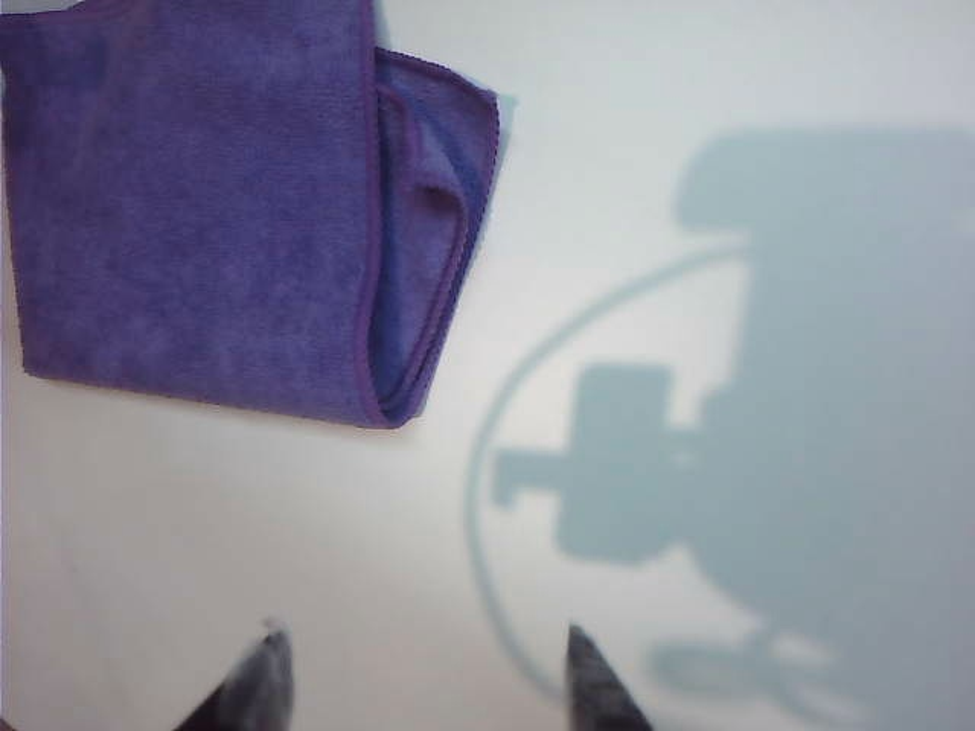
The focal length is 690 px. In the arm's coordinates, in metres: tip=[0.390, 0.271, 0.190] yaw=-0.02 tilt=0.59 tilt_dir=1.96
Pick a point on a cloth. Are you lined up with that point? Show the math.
Cloth: at (214, 212)
Where the gripper would land: (585, 470)
Offset right in the image ≈ -0.135 m
Offset up in the image ≈ 0.089 m
Image right, in the arm's axes = (cos(yaw), sin(yaw)) = (cos(-0.02), sin(-0.02)) = (1.000, -0.020)
Image up, in the arm's axes = (-sin(yaw), cos(yaw)) = (0.020, 1.000)
Move = offset right × image right + offset up × image up = -0.135 × (1.000, -0.020) + 0.089 × (0.020, 1.000) = (-0.133, 0.092) m
Target = tip + move = (0.390, 0.271) + (-0.133, 0.092) = (0.257, 0.363) m
Length of the move = √((-0.133)² + 0.092²) = 0.162 m
Lined up (within 0.02 m)? 0.162 ≥ 0.02, so no
